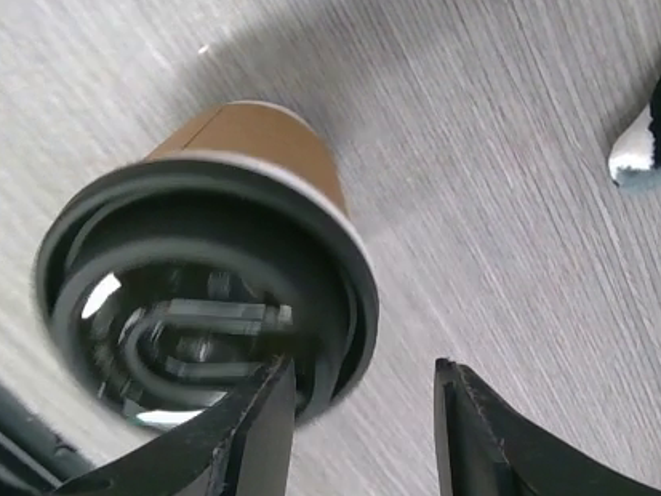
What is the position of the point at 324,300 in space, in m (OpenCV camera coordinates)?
(-0.001, 0.013, 0.150)

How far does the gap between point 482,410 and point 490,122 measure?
0.522ft

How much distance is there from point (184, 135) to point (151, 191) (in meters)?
0.04

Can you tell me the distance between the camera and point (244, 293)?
5.76 inches

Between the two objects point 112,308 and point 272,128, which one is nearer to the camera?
point 112,308

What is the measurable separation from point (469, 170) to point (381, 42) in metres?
0.06

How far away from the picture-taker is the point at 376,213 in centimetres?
25.8

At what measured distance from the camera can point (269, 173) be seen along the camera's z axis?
0.493ft

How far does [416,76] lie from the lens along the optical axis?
0.23 meters

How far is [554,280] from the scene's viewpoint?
10.69 inches

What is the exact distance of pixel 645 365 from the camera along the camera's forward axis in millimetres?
294

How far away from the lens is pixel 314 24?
0.733 ft

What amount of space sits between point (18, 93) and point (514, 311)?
8.54 inches

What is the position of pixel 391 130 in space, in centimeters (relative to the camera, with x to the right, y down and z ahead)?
(2.3, -4.4, 24.1)

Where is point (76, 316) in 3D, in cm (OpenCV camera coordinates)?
(-6.0, 1.6, 15.2)

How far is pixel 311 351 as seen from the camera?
152mm

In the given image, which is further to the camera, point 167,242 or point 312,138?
point 312,138

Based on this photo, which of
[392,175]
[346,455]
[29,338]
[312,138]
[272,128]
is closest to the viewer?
[272,128]

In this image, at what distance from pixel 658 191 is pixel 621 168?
0.04m

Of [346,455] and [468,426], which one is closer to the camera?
[468,426]

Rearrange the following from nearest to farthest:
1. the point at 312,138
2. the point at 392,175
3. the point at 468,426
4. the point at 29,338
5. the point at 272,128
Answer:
the point at 468,426 → the point at 272,128 → the point at 312,138 → the point at 392,175 → the point at 29,338

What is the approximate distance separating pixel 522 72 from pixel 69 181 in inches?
6.98

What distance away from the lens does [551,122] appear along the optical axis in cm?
23.7
